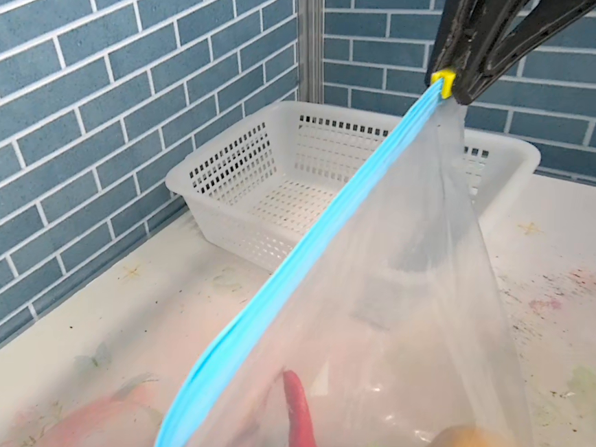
So how far away from us is the spot at pixel 56,40 in this picture? [centimetres] Just the number. 48.7
camera to the spot at pixel 588,90 distance pls
[centimetres] Just the number. 75.6
What margin of depth does the spot at pixel 233,30 have over the spot at pixel 219,267? [centimetres] Just the number. 12.6
Measure the spot at pixel 111,281 to the spot at pixel 219,267, straight line. [centimetres] Just the number. 15.1
What is the depth value of the spot at pixel 208,280? [centimetres] Just the number. 59.6
need distance the spot at pixel 163,123 to the spot at pixel 588,90
[centimetres] Just the number. 55.9
